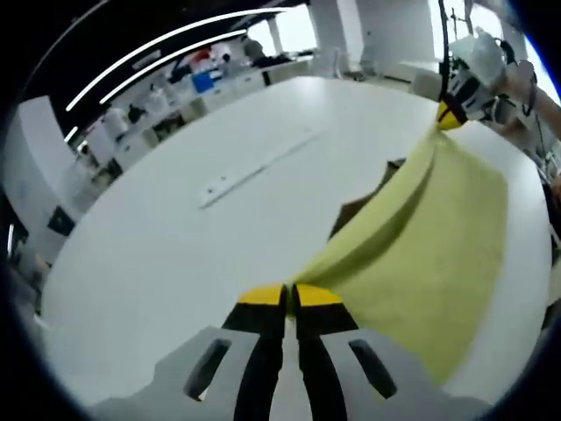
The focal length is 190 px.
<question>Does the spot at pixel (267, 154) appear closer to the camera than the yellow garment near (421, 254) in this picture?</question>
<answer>no</answer>
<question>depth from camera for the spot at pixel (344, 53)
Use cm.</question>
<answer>That's 259.9 centimetres.</answer>
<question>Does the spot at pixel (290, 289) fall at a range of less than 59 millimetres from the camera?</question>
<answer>no</answer>
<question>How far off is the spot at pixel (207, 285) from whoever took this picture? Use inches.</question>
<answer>I'd say 7.3 inches.</answer>
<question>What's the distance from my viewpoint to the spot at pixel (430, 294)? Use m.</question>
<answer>About 0.113 metres.</answer>
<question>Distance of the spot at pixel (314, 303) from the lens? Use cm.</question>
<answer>8.8 centimetres.</answer>
